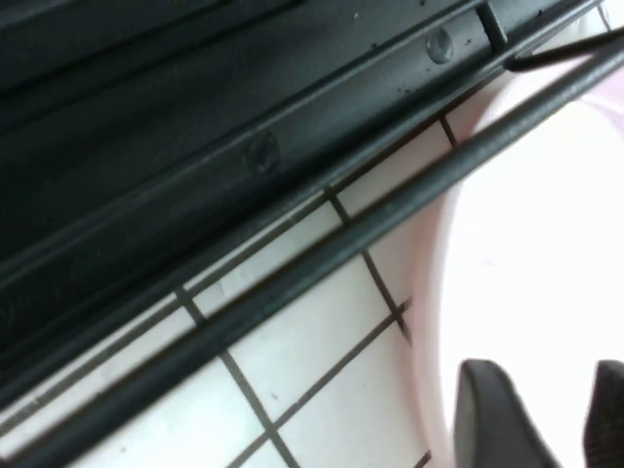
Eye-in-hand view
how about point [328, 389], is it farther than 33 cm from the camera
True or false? False
